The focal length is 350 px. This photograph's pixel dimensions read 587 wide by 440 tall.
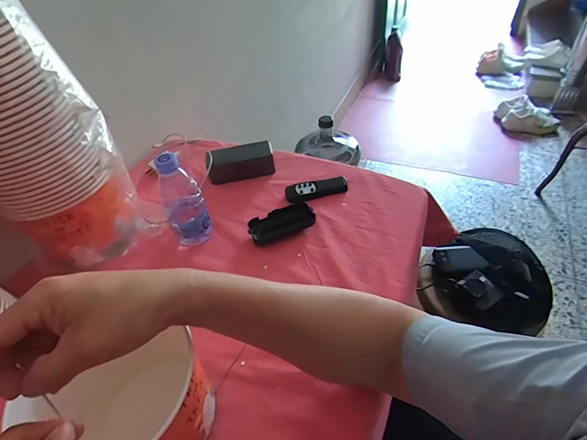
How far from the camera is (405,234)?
0.569 m

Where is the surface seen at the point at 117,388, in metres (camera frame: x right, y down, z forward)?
(-0.204, 0.196, 0.411)

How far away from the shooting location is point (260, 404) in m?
0.418

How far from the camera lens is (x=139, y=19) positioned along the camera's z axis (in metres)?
0.702

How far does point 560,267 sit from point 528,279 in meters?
0.768

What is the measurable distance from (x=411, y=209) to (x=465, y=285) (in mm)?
266

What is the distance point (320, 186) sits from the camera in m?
0.641

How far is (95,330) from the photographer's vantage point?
0.249 metres

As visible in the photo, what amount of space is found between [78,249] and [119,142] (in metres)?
0.400

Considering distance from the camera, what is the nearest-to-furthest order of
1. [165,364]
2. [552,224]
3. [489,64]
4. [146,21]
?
[165,364] → [146,21] → [552,224] → [489,64]

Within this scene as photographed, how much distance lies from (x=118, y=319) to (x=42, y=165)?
0.295m

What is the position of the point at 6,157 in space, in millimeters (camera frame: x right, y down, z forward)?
(-338, -74, 416)

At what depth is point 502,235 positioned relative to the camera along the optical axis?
0.854 m

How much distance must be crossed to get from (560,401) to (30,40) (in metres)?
0.588

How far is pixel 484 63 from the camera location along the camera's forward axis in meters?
2.227

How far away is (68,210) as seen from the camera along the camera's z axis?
0.492m

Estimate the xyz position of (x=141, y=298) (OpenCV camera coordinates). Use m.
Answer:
(-0.115, 0.060, 0.268)

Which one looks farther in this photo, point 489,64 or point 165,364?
point 489,64

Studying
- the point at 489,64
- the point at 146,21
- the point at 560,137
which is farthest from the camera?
the point at 489,64

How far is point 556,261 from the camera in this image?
1318 millimetres

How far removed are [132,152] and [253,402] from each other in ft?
2.271
